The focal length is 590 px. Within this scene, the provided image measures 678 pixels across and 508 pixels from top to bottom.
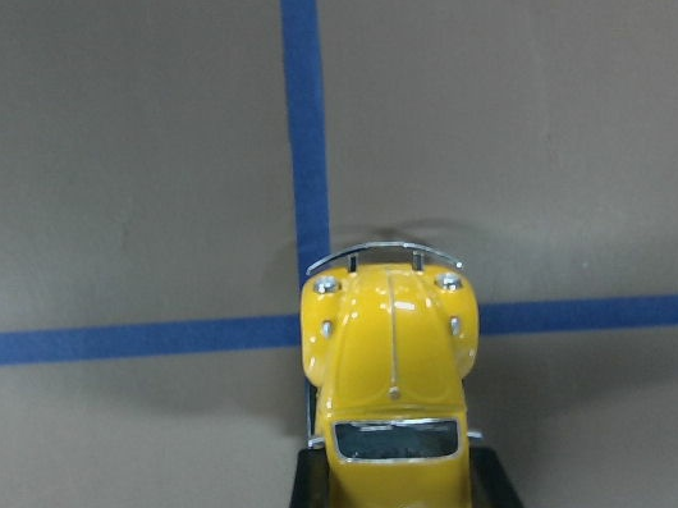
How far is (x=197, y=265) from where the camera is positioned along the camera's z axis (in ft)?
0.588

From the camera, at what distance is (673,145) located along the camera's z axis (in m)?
0.182

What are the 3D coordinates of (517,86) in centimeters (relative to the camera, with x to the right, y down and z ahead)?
(5.3, -5.0, 17.8)

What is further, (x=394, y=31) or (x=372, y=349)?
(x=394, y=31)

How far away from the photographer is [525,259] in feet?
0.603

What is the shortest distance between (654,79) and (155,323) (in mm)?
168

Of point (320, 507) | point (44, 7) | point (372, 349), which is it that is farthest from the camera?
point (44, 7)

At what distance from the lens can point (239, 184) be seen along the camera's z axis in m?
0.178

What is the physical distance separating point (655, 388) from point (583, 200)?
0.067m

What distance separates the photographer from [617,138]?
18.1 centimetres

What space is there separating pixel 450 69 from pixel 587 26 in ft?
0.141

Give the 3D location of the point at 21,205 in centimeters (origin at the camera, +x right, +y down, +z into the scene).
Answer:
(-9.3, -1.4, 17.5)

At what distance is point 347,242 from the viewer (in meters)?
0.181

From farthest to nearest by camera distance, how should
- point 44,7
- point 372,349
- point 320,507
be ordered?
point 44,7 > point 372,349 > point 320,507

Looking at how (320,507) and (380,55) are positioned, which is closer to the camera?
(320,507)

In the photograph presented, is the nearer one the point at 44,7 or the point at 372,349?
the point at 372,349

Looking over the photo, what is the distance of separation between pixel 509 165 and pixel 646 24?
58 mm

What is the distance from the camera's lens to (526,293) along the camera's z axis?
185 millimetres

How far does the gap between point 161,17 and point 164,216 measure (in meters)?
0.057

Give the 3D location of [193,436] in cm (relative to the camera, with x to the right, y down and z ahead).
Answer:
(-4.5, 5.7, 18.5)

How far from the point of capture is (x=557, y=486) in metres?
0.192

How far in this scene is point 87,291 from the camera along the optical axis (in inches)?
7.03

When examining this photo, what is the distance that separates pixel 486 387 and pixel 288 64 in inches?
4.57
